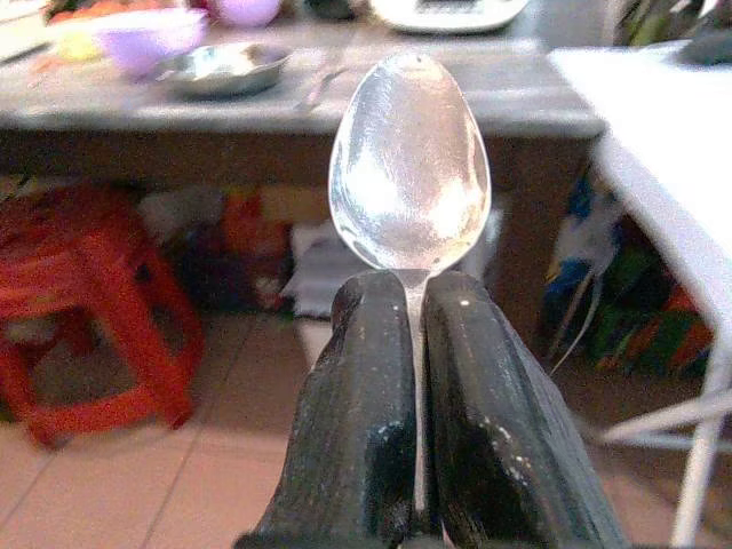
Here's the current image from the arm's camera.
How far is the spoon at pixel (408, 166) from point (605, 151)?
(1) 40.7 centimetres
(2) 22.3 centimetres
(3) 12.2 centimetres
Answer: 1
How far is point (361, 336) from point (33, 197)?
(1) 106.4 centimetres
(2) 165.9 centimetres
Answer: 1
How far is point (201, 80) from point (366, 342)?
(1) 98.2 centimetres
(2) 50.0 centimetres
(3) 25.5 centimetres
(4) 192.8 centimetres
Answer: 2
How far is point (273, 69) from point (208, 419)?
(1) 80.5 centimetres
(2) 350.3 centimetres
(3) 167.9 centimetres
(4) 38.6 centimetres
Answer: 1
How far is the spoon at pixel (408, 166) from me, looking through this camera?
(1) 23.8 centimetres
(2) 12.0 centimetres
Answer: 2
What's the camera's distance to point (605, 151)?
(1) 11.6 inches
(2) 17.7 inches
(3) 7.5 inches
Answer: 2
